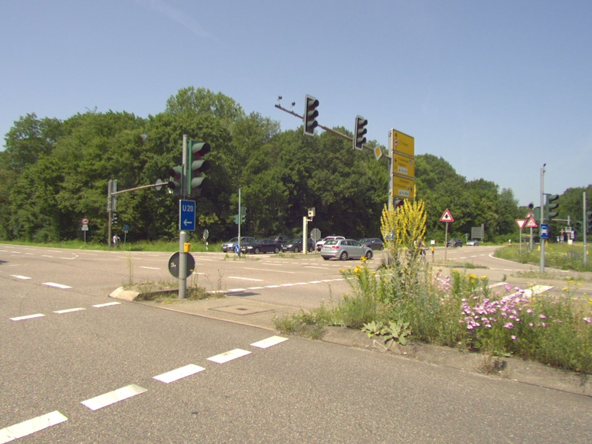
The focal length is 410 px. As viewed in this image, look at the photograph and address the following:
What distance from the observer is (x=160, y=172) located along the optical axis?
50162 mm

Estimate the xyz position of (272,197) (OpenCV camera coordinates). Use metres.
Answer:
(-3.14, -3.08, 53.68)

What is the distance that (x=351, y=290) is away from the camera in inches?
444

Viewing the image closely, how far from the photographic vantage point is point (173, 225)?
47.9 meters

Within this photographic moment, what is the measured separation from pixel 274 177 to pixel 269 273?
1413 inches

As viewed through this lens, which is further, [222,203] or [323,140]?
[323,140]

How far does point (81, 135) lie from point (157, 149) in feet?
61.3

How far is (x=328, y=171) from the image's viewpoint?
205 feet

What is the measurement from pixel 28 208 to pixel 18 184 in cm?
1378

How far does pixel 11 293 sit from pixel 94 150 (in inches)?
1717

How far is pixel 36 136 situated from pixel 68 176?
3265 centimetres

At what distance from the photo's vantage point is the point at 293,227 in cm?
6439

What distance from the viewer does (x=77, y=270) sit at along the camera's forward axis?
15.2 metres

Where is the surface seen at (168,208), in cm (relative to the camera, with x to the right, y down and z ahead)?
(-1528, -151, 4808)

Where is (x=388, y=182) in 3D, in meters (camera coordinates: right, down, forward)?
(16.68, -6.97, 75.84)

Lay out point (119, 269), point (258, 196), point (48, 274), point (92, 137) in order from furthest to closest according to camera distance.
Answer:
point (92, 137), point (258, 196), point (119, 269), point (48, 274)

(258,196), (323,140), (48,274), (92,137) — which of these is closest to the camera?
(48,274)

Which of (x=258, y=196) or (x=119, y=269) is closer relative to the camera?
(x=119, y=269)

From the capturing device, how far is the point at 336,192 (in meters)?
60.2

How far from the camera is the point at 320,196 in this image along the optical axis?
60245 millimetres

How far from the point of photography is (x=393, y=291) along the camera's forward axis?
11625 millimetres

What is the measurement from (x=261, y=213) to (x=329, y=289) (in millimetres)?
50162

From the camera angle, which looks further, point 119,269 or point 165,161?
point 165,161
